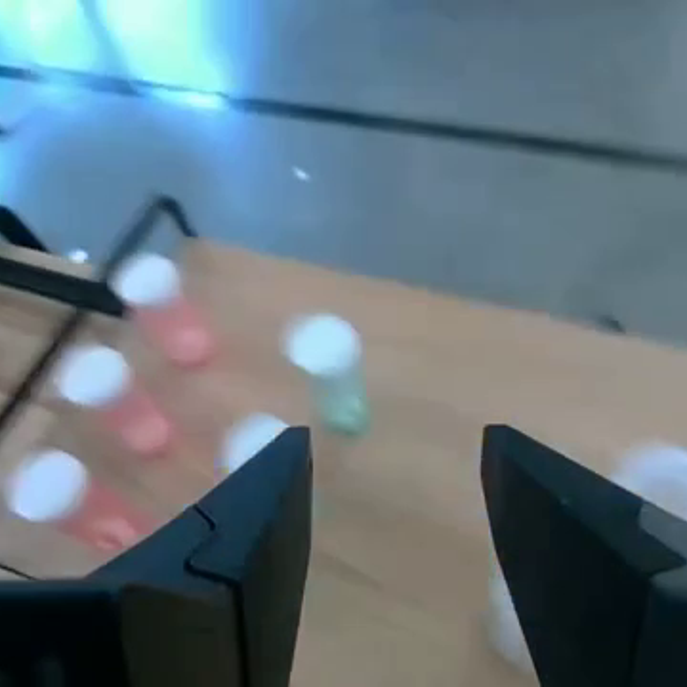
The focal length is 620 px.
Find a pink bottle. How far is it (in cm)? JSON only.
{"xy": [147, 275], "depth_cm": 27.1}
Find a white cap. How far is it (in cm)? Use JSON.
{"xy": [44, 485], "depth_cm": 22.2}
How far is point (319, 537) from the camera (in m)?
0.259
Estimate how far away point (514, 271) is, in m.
1.558
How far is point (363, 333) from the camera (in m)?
0.313
